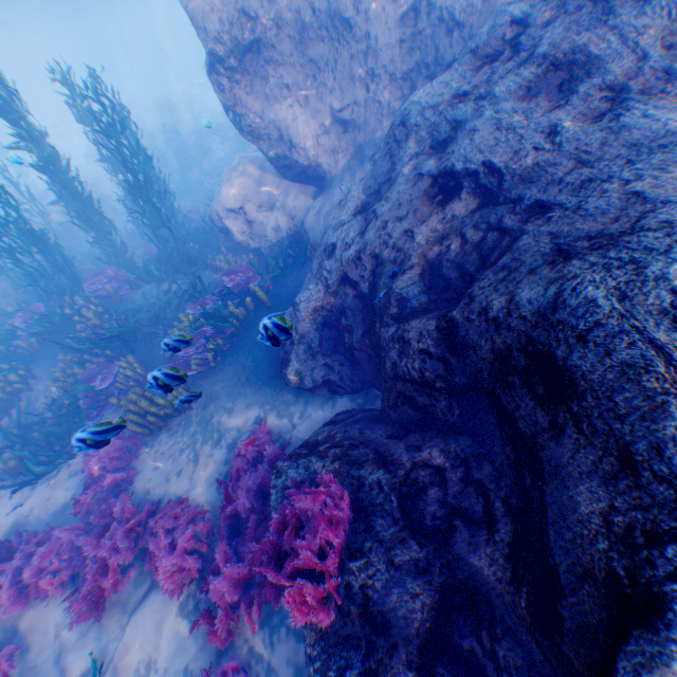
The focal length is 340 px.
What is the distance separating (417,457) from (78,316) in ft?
35.1

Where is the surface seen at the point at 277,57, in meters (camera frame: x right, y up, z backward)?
(-1.59, 7.34, -8.85)

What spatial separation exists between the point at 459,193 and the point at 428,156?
4.32ft

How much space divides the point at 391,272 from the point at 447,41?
261 inches

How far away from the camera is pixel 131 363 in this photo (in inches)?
356

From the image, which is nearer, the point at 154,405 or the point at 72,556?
the point at 72,556

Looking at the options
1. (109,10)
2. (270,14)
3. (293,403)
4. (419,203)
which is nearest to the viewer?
(419,203)

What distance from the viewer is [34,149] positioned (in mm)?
8945

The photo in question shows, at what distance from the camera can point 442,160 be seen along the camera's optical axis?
548 centimetres

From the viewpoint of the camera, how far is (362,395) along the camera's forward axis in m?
6.29

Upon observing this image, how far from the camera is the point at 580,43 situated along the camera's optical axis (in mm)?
4438

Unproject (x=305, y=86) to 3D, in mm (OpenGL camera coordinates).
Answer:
(-910, 6888, -9242)

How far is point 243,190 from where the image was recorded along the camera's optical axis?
10266 mm

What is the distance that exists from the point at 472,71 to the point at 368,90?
399 centimetres

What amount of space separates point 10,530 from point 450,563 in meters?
8.79

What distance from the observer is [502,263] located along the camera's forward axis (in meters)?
3.72

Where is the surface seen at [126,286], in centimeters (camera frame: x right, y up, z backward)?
(-685, 169, -1094)

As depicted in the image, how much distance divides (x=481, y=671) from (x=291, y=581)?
1.99m

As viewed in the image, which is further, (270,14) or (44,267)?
(44,267)

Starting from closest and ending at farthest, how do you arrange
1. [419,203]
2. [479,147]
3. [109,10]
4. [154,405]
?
[479,147], [419,203], [154,405], [109,10]

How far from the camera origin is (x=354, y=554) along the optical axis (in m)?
3.50

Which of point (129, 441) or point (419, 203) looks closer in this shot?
point (419, 203)

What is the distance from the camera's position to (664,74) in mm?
3883
